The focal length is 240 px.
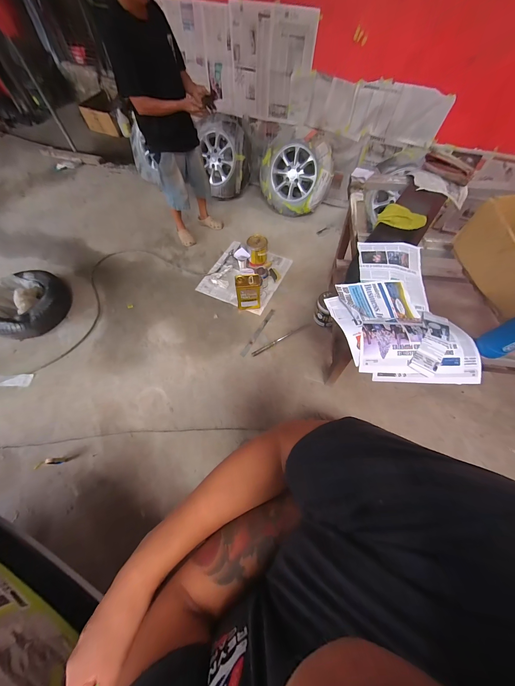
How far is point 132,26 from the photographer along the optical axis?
3.807ft

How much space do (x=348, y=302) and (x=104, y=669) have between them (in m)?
0.92

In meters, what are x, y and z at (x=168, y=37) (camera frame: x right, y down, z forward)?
(-0.456, -1.576, 1.250)

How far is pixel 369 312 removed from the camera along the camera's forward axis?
2.833 ft

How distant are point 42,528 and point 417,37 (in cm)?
314.2

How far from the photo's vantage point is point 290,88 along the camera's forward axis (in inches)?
68.22

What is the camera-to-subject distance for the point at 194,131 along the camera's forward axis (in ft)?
5.22

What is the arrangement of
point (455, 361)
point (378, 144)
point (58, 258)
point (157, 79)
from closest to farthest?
point (455, 361), point (157, 79), point (378, 144), point (58, 258)

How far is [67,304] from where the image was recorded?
1.79 m

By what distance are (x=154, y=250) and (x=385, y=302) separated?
6.420 feet

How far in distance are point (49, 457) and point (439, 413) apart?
2.18m

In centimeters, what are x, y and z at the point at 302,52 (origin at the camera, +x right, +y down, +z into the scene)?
(29.3, -188.1, 157.1)

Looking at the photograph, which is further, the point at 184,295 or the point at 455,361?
the point at 184,295

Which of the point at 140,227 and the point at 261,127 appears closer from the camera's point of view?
the point at 261,127

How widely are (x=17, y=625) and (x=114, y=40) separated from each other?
215.9 centimetres

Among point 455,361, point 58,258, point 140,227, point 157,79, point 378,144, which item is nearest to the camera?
point 455,361

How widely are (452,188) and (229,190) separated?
67.75 inches

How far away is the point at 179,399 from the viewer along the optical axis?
1.46 metres

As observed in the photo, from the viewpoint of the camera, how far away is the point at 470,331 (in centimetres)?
189.1

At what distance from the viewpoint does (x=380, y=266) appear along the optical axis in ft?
3.12

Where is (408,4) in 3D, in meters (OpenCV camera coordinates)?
(0.780, -1.757, 1.257)

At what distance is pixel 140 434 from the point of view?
4.495 ft

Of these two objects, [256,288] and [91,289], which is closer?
[256,288]
